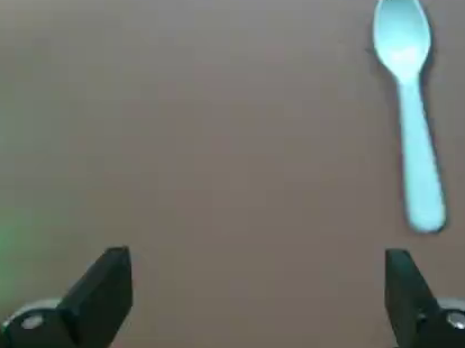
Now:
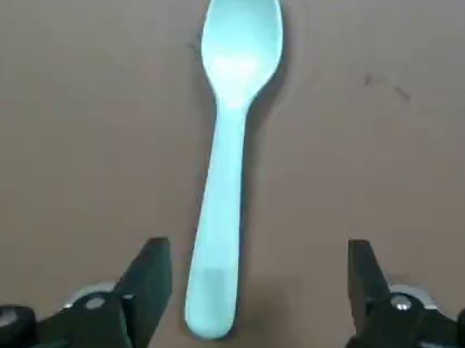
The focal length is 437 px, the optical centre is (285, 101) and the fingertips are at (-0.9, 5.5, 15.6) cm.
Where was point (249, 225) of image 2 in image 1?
[438, 146]
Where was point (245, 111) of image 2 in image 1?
[416, 80]
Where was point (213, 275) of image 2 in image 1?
[424, 187]
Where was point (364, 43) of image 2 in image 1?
out of view
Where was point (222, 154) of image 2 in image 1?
[408, 107]
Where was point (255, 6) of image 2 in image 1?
[406, 13]
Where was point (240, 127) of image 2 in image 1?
[415, 89]
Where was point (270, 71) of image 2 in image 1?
[426, 51]
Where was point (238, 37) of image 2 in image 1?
[400, 36]
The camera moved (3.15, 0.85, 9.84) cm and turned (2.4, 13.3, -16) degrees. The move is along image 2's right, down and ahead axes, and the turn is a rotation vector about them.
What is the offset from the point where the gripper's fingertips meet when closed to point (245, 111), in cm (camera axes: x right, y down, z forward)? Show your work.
In image 1: (416, 80)
Lens distortion: small
With the camera's turn undone = (416, 80) rotated by (-2.4, -13.3, 16) degrees = (310, 120)
Disparity in x = 310 - 245 = 65 px
Pixels from centre = 310 - 285 = 25 px
Depth = (focal length · move right - pixels from centre · move ahead) / disparity = (437 · 3.15 - 25 · 9.84) / 65 = (1376.55 - 246) / 65 = 1130.55 / 65 = 17.4 cm
Right of the camera = (x - centre x) · depth / focal length = (245 - 285) · 17.4 / 437 = -1.6 cm
Down from the camera = (y - centre y) · depth / focal length = (111 - 101) · 17.4 / 437 = 0.4 cm
Offset = (right, down, depth) - fingertips = (-1.6, 0.4, 17.4) - (-0.9, 5.5, 15.6) = (-0.7, -5.1, 1.8) cm
Between the fingers? no
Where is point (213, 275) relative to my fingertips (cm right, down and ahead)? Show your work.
In image 1: (424, 187)
Lens distortion: small
With the camera's turn undone = (424, 187) rotated by (-2.4, -13.3, 16) degrees = (290, 223)
Disparity in x = 290 - 213 = 77 px
Pixels from centre = 290 - 285 = 5 px
Depth = (focal length · move right - pixels from centre · move ahead) / disparity = (437 · 3.15 - 5 · 9.84) / 77 = (1376.55 - 49.2) / 77 = 1327.35 / 77 = 17.2 cm
Right of the camera = (x - centre x) · depth / focal length = (213 - 285) · 17.2 / 437 = -2.8 cm
Down from the camera = (y - centre y) · depth / focal length = (275 - 101) · 17.2 / 437 = 6.8 cm
Offset = (right, down, depth) - fingertips = (-2.8, 6.8, 17.2) - (-0.9, 5.5, 15.6) = (-1.9, 1.3, 1.6) cm
Between the fingers? no
